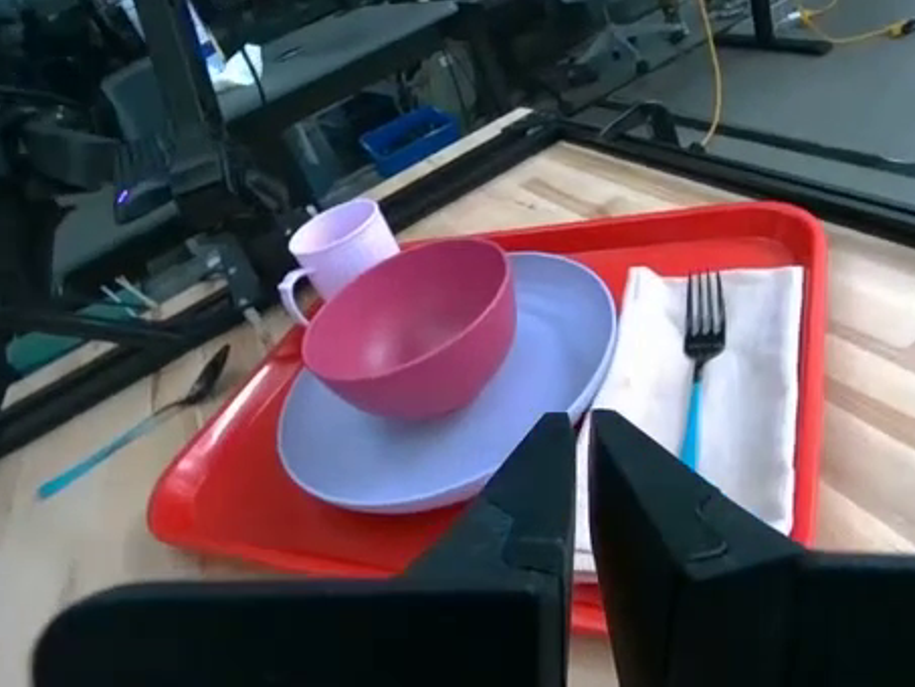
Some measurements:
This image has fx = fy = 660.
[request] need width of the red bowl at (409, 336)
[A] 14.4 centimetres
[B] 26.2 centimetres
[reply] A
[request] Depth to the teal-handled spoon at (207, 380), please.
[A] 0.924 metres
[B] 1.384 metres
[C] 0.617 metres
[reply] C
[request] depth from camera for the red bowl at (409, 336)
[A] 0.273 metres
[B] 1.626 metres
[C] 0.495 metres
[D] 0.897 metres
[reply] C
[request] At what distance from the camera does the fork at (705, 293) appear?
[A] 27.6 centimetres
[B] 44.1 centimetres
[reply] B
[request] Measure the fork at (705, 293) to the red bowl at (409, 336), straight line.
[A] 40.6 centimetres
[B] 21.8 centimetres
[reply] B
